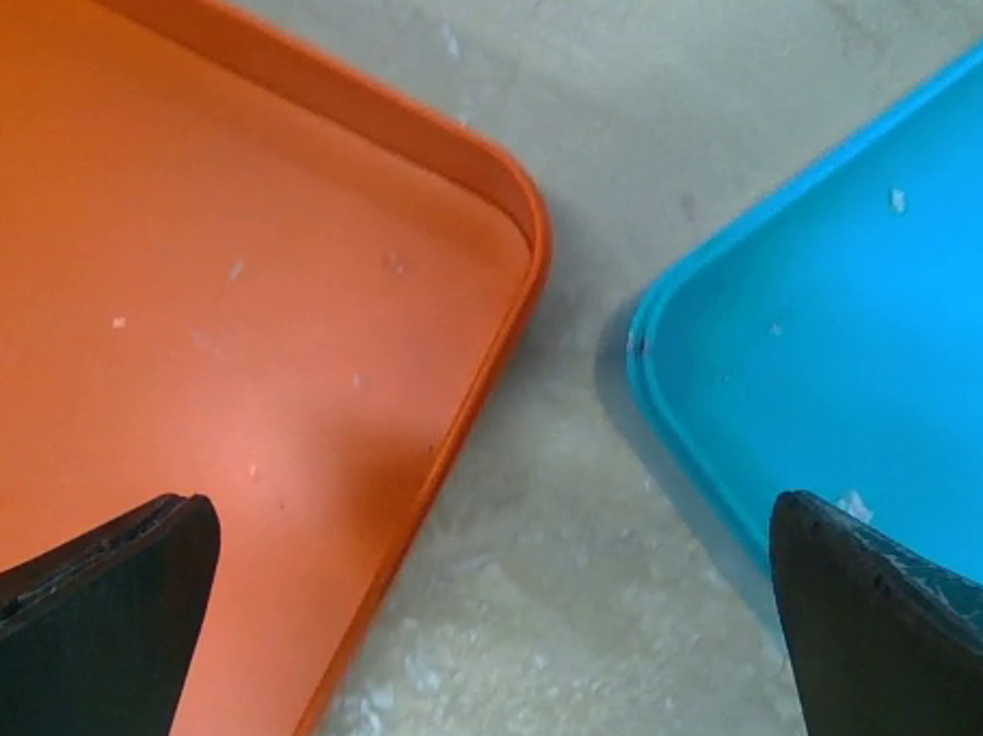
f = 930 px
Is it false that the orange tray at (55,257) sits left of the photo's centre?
no
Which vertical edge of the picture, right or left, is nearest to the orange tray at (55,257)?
left
